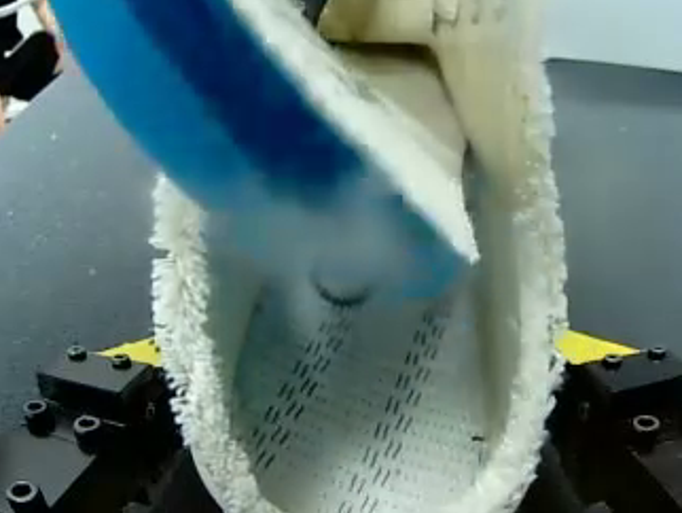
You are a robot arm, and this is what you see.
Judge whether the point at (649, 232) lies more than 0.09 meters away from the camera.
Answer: Yes
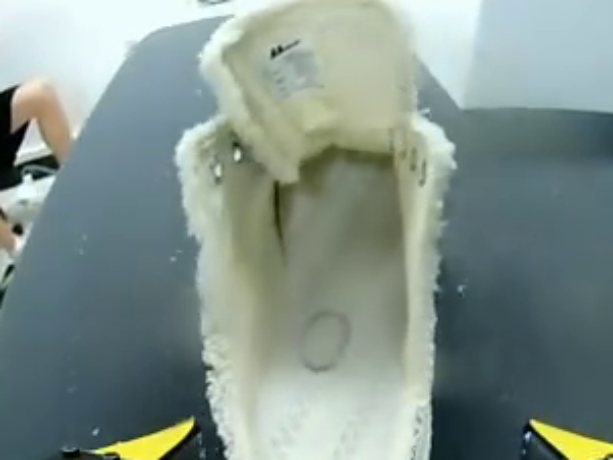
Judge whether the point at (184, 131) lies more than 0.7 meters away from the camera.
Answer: No
